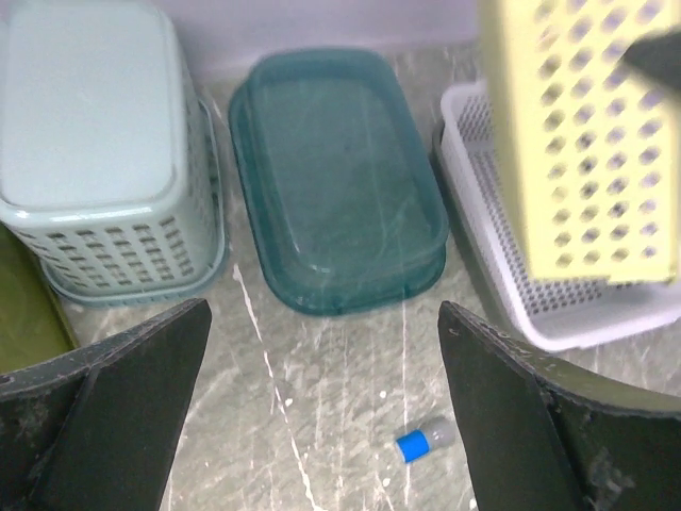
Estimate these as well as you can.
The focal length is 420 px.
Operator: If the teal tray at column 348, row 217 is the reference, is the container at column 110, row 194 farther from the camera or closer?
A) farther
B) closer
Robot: B) closer
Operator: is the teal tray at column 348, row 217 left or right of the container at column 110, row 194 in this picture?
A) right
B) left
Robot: A) right
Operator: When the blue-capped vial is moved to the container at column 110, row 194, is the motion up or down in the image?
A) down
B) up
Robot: B) up
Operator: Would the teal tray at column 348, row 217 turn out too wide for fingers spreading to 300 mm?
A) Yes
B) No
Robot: B) No
